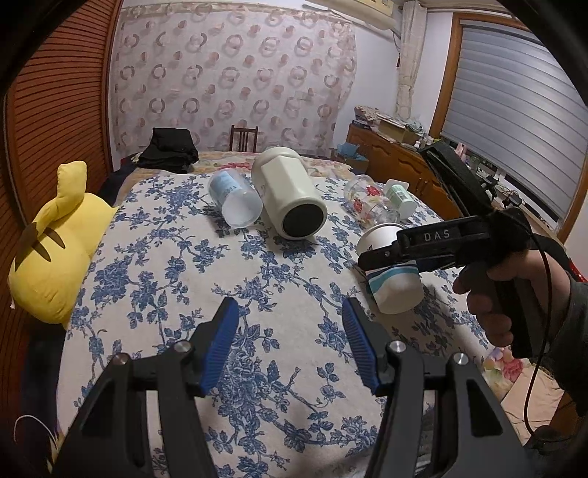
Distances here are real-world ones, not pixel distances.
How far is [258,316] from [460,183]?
21.9cm

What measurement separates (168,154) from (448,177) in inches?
46.82

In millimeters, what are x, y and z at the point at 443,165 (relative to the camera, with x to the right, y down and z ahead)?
(139, -73, 165)

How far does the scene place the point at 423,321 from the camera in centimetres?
22.2

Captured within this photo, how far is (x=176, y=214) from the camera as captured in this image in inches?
11.72

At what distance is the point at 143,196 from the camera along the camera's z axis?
0.321 meters

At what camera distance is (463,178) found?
0.491 feet

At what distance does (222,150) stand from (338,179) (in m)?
1.773

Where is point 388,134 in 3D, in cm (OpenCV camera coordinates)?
(84.2, -95.7, 166.9)

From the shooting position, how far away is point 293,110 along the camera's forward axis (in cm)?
186.9

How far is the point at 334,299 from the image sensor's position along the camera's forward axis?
0.231m

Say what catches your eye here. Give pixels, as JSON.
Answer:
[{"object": "clear plastic cup", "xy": [235, 199]}, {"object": "yellow plush toy", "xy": [55, 254]}]

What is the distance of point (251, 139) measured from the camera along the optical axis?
1.952 metres

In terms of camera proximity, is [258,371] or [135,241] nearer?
[258,371]

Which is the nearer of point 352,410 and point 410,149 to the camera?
point 352,410

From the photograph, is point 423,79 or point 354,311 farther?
point 423,79

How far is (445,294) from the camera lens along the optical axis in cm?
26.4

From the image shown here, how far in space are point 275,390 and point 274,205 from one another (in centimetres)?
20.0
